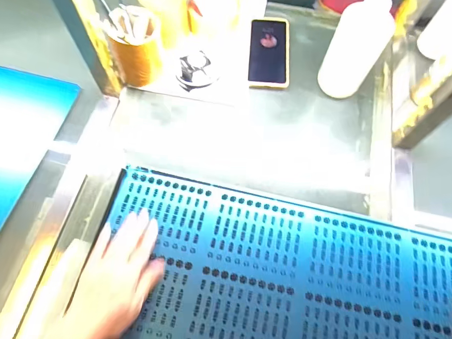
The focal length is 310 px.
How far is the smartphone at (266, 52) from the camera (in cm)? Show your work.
Edge pixels: (271, 17), (267, 87)
True size across the line of sight: about 13.4 cm
Apparent size = sqrt((271 - 267)^2 + (87 - 17)^2) = 70 px
Distance = focal length * true size / apparent size = 310 * 13.4 / 70 = 59.3 cm
